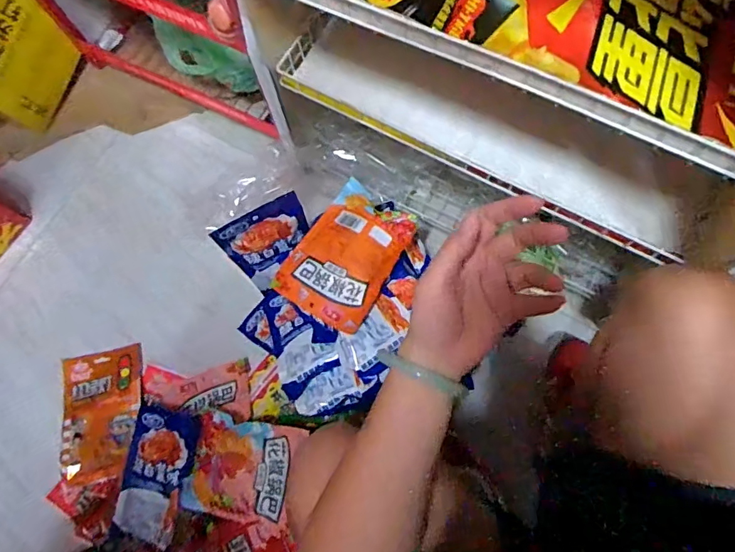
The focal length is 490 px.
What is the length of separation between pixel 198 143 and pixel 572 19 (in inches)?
29.98

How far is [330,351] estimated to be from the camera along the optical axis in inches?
30.08

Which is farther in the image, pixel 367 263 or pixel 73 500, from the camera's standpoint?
pixel 73 500

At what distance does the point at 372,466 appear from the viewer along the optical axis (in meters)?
0.380

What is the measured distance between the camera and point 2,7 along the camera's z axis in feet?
2.904

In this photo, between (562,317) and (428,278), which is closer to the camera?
(428,278)

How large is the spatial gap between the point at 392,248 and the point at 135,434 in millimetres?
548

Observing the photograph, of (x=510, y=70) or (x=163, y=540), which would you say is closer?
(x=510, y=70)

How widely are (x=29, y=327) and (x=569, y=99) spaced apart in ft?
3.452

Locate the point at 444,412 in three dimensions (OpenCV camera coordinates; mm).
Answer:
(59, 106, 378)

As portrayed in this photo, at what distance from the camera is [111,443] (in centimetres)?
82.6

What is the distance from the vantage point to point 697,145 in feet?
1.402

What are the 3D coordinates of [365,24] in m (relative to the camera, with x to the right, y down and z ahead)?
(-0.002, -0.256, 0.496)

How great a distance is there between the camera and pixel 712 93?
46.7 cm

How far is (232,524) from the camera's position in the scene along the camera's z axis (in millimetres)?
756

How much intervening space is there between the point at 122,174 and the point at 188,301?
29.3 centimetres

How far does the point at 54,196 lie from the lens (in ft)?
3.299

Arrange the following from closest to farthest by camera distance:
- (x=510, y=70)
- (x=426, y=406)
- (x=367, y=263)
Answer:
1. (x=426, y=406)
2. (x=510, y=70)
3. (x=367, y=263)

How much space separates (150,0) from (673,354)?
823mm

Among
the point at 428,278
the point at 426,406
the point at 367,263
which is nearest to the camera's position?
the point at 428,278

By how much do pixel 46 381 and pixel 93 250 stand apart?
278mm

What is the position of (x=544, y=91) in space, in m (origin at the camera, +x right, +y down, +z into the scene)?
(0.165, -0.173, 0.458)

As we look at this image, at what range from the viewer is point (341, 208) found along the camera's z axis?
79.2 centimetres
